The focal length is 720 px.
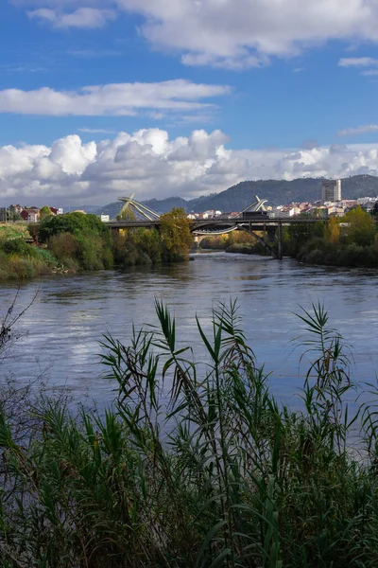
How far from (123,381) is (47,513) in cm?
96

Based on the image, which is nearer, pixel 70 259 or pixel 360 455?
pixel 360 455

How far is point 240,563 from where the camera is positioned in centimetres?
409

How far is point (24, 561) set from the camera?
4.79 m

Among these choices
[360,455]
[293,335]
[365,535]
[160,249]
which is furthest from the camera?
[160,249]

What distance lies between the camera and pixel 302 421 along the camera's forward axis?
239 inches

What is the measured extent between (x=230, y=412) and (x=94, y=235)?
5599cm

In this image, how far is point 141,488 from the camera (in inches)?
204

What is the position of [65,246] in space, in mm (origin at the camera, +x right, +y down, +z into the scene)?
(-9099, -2754, 53375)

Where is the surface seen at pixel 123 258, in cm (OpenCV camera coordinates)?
(-585, -223, 6444)

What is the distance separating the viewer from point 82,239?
55031 millimetres

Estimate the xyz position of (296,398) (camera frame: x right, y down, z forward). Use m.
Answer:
(1.63, 1.74, 11.02)

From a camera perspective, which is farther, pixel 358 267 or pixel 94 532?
pixel 358 267

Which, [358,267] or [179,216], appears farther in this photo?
[179,216]

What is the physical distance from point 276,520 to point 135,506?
148 cm

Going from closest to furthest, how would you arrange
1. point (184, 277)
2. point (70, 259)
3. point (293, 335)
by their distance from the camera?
point (293, 335)
point (184, 277)
point (70, 259)

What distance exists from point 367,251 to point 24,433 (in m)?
45.2

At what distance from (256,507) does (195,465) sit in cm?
68

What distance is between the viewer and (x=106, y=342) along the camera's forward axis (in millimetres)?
18266

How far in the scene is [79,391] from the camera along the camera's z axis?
11.8 metres

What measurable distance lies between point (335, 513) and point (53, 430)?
2.23m

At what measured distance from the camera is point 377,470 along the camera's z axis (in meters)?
5.39

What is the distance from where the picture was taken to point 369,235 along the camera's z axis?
175 feet
